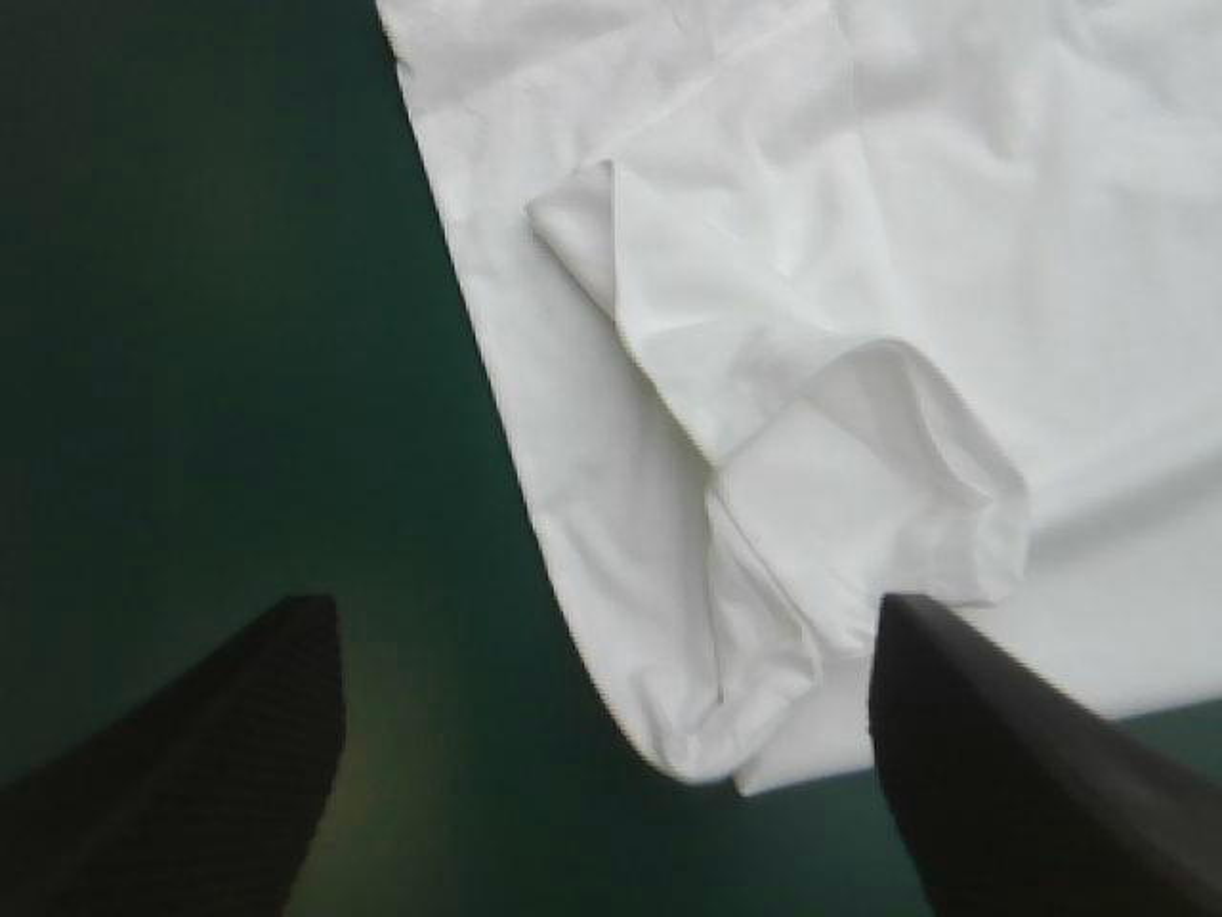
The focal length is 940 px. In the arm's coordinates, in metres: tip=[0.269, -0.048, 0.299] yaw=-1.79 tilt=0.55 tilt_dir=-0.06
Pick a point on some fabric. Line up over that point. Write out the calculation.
Fabric: pixel (842, 285)
Going straight down, the gripper lands at: (672, 609)
Offset right in the picture ≈ 0.067 m
Offset up in the picture ≈ 0.116 m
Picture right, in the arm's axes = (cos(yaw), sin(yaw)) = (cos(-1.79), sin(-1.79)) = (-0.217, -0.976)
Picture up, in the arm's axes = (-sin(yaw), cos(yaw)) = (0.976, -0.217)
Move = offset right × picture right + offset up × picture up = 0.067 × (-0.217, -0.976) + 0.116 × (0.976, -0.217) = (0.099, -0.091) m
Target = tip + move = (0.269, -0.048) + (0.099, -0.091) = (0.368, -0.139) m
Length of the move = √(0.099² + (-0.091)²) = 0.134 m
Lined up to begin with (within 0.02 m)? 0.134 ≥ 0.02, so no
